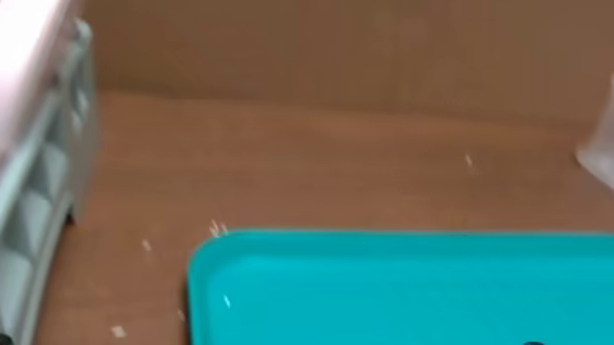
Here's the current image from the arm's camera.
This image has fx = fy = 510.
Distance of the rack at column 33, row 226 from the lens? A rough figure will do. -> 10 inches.
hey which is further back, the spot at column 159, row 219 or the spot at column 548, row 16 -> The spot at column 548, row 16.
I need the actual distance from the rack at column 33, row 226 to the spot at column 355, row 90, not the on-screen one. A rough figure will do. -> 18 inches.
